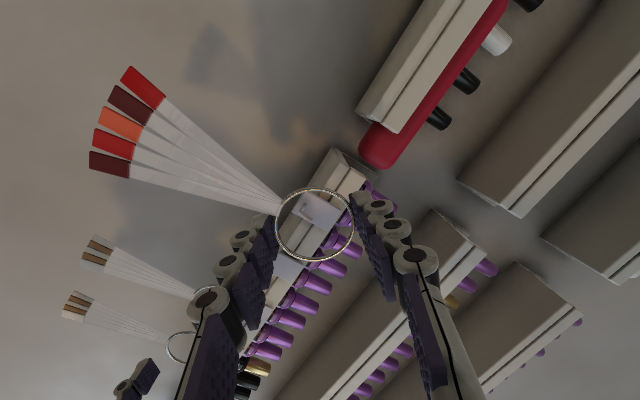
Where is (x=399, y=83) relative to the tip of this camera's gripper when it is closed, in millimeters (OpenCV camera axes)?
(67, -111, 57)

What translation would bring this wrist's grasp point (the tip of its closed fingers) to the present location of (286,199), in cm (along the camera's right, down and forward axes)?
(-1.6, -1.9, 0.0)

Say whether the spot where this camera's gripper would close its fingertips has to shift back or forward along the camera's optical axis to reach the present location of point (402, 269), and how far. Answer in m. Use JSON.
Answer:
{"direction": "back", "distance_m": 0.063}

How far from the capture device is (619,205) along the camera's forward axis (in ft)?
0.977

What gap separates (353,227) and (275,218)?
47 millimetres

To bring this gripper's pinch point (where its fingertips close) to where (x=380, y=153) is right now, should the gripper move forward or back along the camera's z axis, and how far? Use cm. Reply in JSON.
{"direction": "forward", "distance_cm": 8.9}

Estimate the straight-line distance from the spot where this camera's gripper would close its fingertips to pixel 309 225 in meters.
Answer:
0.100

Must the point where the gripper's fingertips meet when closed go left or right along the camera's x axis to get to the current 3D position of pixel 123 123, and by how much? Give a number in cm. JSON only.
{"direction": "left", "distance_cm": 9.7}

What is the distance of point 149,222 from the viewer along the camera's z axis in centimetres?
33.4

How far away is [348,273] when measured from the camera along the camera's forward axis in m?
0.373

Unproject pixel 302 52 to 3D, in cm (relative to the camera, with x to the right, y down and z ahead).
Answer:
(-1.8, -15.5, 27.0)

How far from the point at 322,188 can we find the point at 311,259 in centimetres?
4.8

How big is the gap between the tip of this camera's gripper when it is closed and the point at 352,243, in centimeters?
15.3

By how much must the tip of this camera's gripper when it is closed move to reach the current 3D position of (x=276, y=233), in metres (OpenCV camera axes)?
(-0.023, 0.002, 0.008)

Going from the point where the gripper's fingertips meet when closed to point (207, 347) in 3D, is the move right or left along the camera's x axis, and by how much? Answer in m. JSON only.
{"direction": "left", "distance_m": 0.029}

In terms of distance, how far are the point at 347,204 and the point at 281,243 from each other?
0.047 m

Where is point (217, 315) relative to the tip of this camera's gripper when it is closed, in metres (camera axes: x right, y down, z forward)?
(-0.031, 0.021, -0.062)

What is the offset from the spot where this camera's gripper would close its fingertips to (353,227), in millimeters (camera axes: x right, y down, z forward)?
(24, -1, 8)

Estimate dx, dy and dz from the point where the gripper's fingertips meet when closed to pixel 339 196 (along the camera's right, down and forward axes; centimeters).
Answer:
(1.5, -2.0, 0.1)

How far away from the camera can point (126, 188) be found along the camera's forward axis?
0.317 meters
